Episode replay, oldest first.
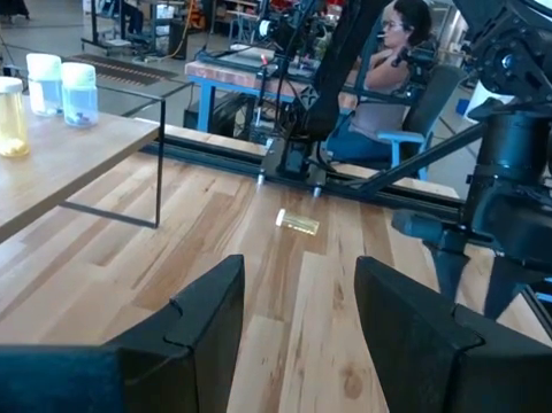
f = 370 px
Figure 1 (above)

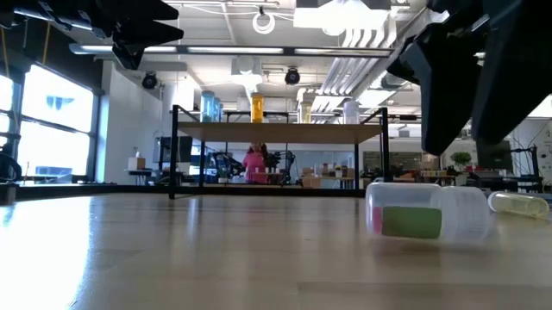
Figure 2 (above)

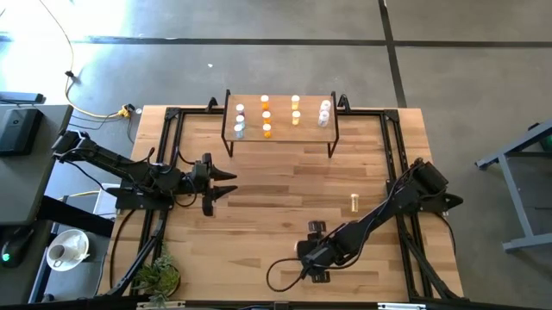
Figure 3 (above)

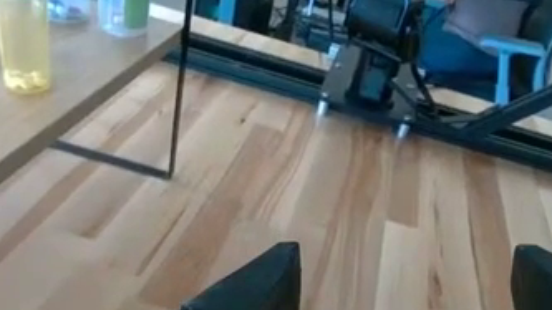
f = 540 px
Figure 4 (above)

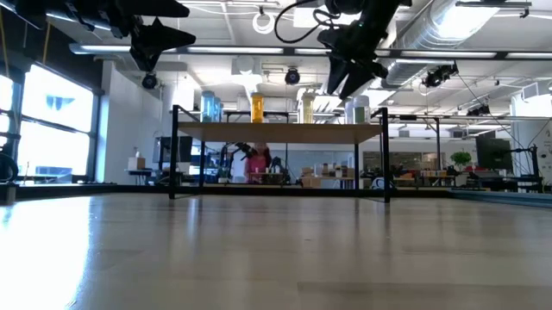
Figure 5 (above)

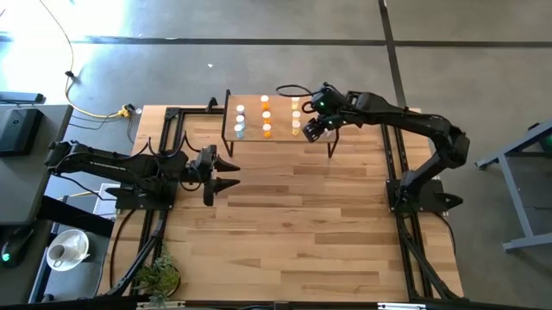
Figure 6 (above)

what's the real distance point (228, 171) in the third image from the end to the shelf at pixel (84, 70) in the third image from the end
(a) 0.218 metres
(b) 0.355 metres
a
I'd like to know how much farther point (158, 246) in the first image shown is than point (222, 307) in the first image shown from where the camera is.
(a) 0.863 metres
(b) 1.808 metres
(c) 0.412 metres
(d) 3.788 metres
c
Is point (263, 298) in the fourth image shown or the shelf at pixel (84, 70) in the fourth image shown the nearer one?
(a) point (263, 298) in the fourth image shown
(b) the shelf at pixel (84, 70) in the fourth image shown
a
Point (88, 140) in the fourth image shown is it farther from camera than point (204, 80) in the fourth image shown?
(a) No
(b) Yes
a
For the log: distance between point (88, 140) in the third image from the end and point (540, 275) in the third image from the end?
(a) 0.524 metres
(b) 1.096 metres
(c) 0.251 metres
a
